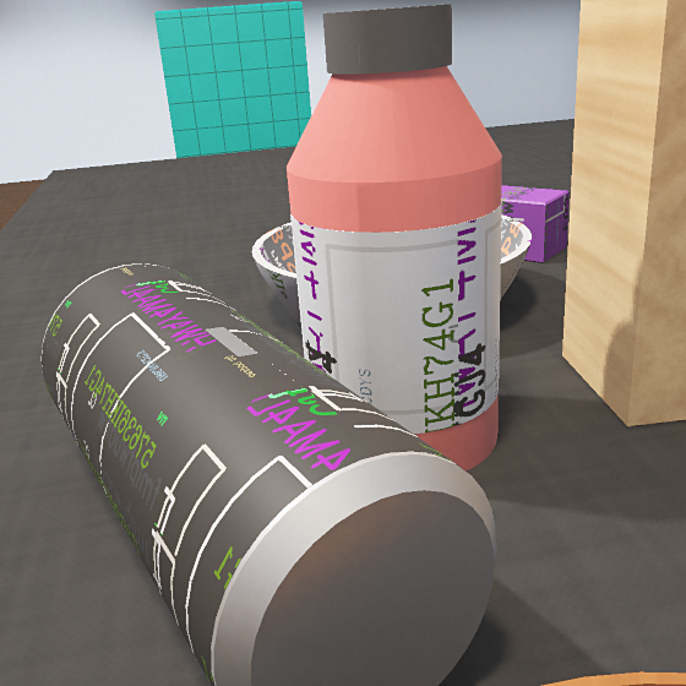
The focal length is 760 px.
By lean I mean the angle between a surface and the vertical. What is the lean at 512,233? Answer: 19 deg.
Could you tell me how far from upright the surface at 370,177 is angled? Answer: 30 deg.
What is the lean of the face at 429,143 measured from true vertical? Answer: 32 deg.
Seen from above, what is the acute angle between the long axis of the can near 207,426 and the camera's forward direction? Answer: 29 deg.
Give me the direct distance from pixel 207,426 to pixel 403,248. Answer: 67 mm.
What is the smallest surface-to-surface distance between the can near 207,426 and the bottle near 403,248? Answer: 7 mm.
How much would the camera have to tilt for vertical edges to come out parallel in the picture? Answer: 24 deg.
